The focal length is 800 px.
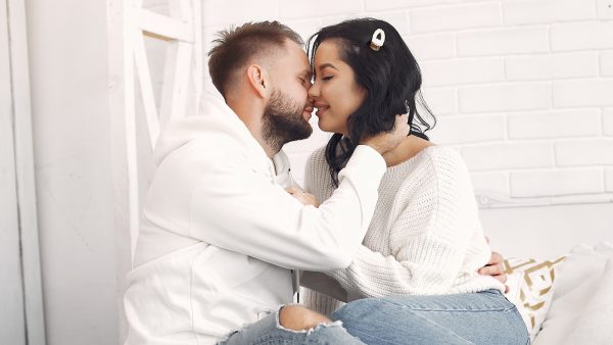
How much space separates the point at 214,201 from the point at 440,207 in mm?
543

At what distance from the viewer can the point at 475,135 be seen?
2.85m

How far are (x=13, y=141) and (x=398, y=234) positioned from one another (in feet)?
4.14

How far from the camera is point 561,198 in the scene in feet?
9.23

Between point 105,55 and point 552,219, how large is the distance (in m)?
1.63

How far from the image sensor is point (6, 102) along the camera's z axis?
2404mm

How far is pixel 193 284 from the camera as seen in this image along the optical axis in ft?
5.36

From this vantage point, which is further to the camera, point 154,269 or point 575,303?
point 575,303

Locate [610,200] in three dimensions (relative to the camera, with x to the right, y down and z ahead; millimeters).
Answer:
(1054, 97, 2768)

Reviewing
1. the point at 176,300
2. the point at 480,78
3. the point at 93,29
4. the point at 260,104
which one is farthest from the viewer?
the point at 480,78

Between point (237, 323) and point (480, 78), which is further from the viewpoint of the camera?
point (480, 78)

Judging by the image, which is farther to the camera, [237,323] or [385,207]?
[385,207]

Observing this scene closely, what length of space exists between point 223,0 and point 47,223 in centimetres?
109

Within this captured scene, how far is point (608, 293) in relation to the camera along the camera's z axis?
2.04m

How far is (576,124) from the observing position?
2.79m

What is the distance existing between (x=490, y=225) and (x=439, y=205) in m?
1.08

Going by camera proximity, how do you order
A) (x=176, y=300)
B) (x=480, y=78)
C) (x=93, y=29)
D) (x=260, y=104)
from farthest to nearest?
(x=480, y=78), (x=93, y=29), (x=260, y=104), (x=176, y=300)

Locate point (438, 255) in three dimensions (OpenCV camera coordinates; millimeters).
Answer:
(300, 189, 1810)

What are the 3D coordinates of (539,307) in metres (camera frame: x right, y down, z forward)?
(0.65, 0.38, 2.23)

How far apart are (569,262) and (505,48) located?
2.68 feet

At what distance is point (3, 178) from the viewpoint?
2389mm

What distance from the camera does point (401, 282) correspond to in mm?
1787

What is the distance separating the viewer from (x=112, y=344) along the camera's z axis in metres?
2.46
